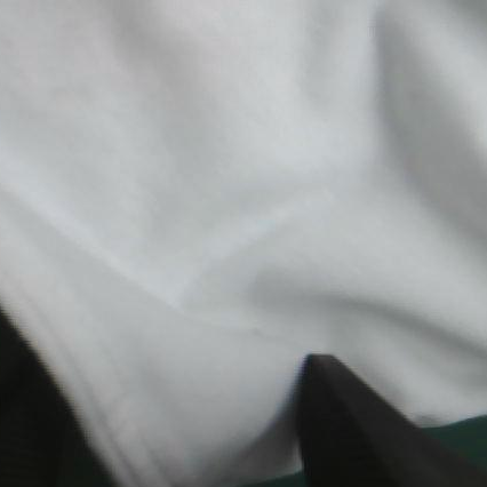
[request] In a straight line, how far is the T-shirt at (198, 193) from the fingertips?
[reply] The gap between the jaw tips and the T-shirt at (198, 193) is about 4.4 centimeters.
